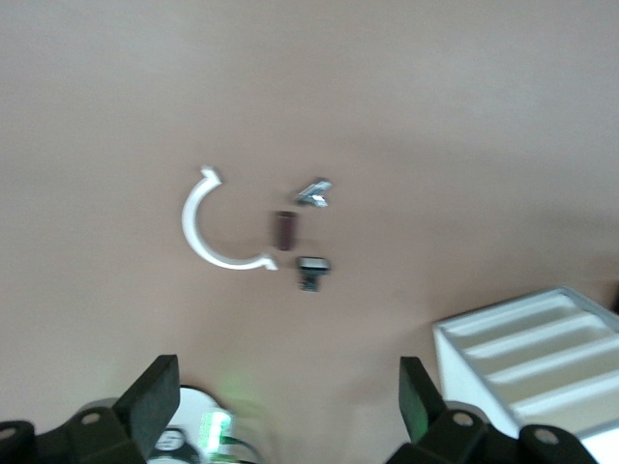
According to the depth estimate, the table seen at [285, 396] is 0.775 metres from the camera.
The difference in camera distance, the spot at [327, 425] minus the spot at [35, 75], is 0.313 metres.
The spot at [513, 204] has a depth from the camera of 0.671 metres.
